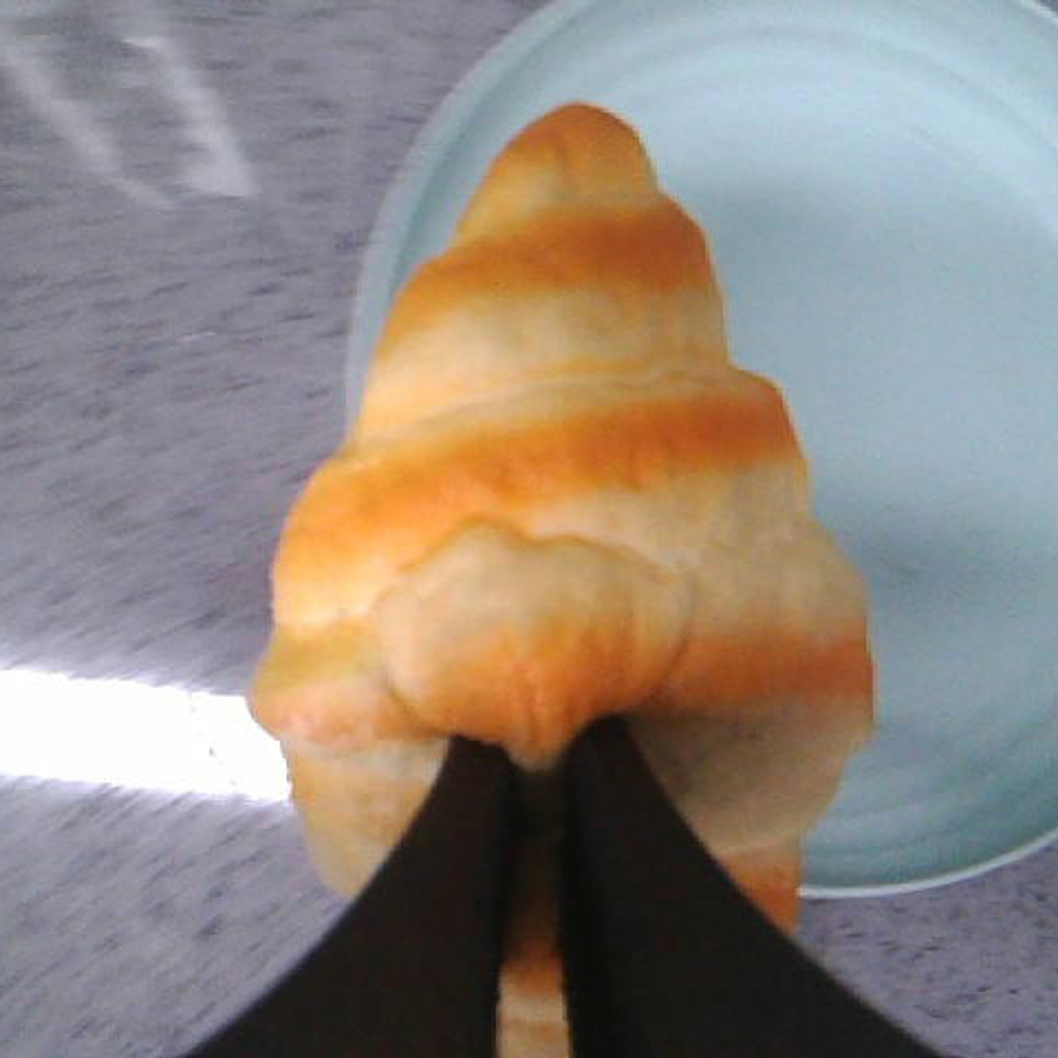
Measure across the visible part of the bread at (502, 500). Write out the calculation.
Real size ≈ 6.0 cm
Opposite edges: (309, 486), (819, 525)
Size in pixels = √((819 − 309)² + (525 − 486)²) = 511 px
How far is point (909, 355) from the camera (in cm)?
25.9
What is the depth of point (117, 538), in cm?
23.6
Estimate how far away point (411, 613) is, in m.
0.11
